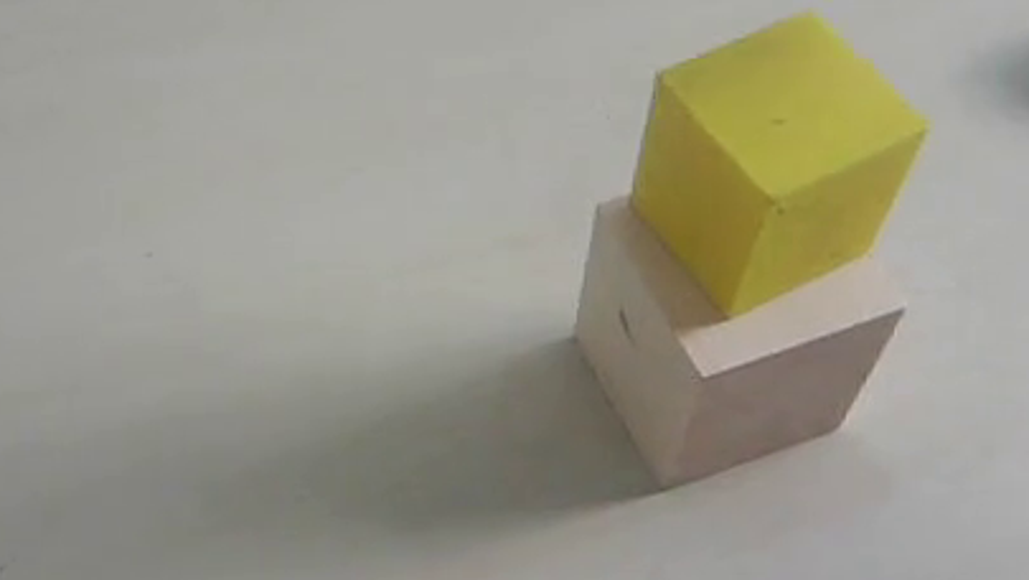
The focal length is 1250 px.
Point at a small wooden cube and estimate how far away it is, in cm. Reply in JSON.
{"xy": [710, 393], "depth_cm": 41.7}
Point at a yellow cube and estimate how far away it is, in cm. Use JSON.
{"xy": [778, 151], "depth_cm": 37.5}
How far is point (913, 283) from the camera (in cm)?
52.6
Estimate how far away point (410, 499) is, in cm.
46.8
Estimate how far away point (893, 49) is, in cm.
59.8
